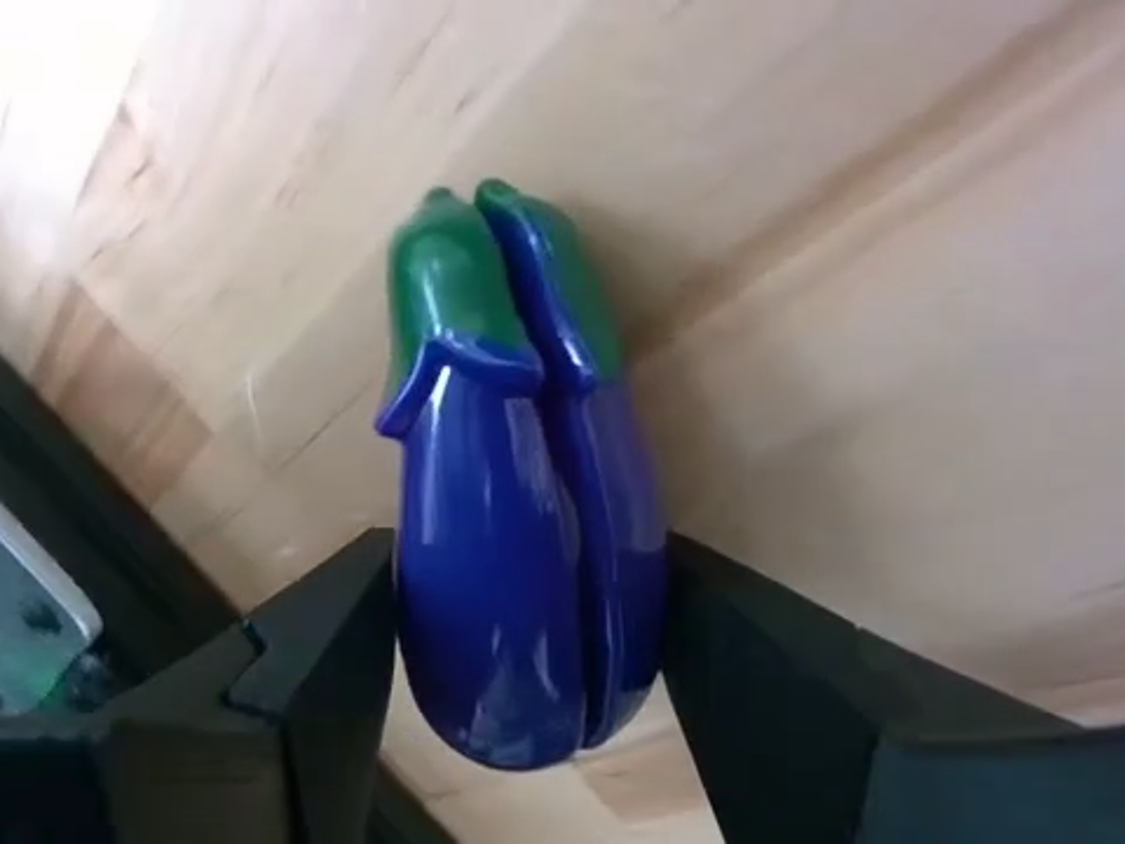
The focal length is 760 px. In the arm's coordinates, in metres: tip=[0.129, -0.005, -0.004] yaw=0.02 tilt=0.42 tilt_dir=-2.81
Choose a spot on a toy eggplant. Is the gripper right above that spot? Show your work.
Toy eggplant: pixel (521, 528)
Spot straight below the gripper: (526, 561)
Offset right in the image ≈ 0.005 m
Offset up in the image ≈ 0.021 m
Image right, in the arm's axes = (cos(yaw), sin(yaw)) = (cos(0.02), sin(0.02)) = (1.000, 0.020)
Image up, in the arm's axes = (-sin(yaw), cos(yaw)) = (-0.020, 1.000)
Move = offset right × image right + offset up × image up = 0.005 × (1.000, 0.020) + 0.021 × (-0.020, 1.000) = (0.005, 0.021) m
Goal = tip + move = (0.129, -0.005) + (0.005, 0.021) = (0.134, 0.016) m
Distance to move = √(0.005² + 0.021²) = 0.022 m
Lined up (within 0.02 m)? 0.022 ≥ 0.02, so no
